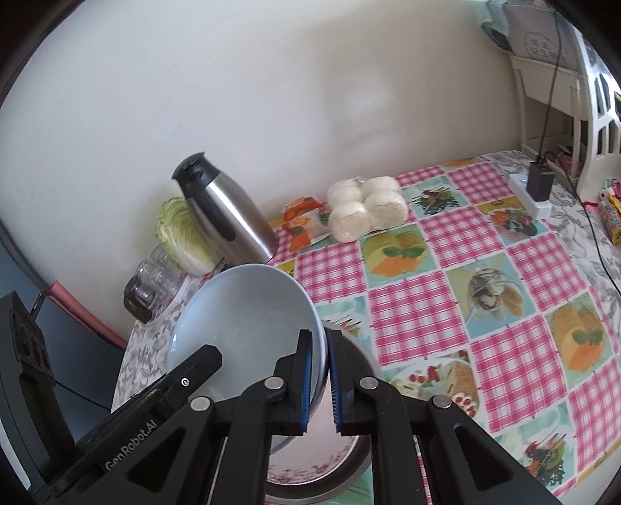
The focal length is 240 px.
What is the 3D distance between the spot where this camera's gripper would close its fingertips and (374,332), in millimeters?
212

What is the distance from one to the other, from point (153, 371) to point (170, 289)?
236 mm

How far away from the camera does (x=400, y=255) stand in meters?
0.38

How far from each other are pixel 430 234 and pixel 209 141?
53.5cm

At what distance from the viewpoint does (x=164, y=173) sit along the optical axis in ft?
1.71

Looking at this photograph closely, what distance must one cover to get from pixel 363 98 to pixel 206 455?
597mm

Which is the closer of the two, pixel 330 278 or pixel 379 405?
pixel 379 405

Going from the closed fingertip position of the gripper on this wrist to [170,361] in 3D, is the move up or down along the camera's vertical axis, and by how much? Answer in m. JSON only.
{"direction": "down", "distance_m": 0.026}

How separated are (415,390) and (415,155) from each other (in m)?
0.54

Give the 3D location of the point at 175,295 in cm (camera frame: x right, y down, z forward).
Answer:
(-39.3, 6.0, 58.8)

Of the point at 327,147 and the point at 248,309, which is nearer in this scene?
the point at 248,309

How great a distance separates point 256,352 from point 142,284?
0.65m

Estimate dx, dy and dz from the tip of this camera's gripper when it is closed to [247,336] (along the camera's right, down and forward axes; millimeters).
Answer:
(-47, 7, 26)

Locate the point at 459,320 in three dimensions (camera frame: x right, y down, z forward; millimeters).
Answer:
(194, 63, 273)

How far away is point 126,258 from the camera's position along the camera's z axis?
2.407 ft

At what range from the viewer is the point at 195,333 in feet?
0.51

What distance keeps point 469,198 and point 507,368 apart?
0.33 meters

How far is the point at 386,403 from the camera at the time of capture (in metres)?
0.06

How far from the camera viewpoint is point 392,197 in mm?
379

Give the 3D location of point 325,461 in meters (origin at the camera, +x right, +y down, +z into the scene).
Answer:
(0.011, 0.200, 0.196)

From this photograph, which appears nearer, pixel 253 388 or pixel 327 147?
pixel 253 388

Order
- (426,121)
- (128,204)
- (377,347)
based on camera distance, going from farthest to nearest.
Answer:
(128,204) > (426,121) > (377,347)

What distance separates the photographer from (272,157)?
1.729 ft

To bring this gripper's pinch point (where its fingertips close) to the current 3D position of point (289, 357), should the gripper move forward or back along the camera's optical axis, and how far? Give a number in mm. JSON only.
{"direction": "back", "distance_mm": 31}

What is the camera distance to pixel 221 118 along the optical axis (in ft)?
1.44

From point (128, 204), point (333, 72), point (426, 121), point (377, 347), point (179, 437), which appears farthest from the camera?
point (128, 204)

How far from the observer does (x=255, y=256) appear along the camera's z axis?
0.50 m
